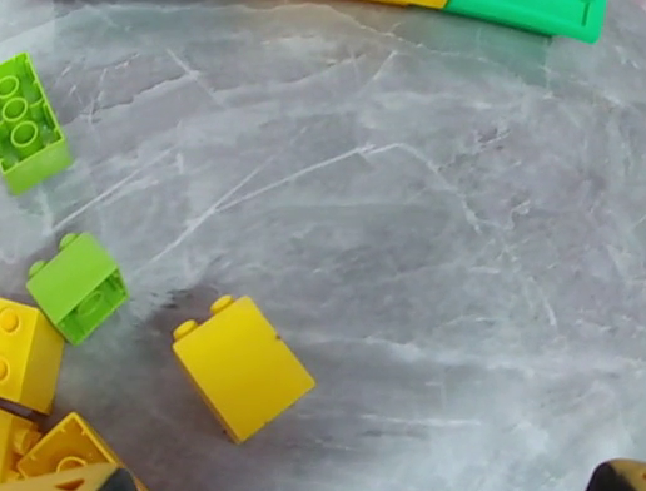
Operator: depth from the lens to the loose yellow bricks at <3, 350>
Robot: About 14.4 centimetres.
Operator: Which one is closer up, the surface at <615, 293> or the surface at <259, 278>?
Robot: The surface at <259, 278>.
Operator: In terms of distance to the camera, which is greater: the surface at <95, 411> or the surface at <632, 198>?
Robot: The surface at <632, 198>.
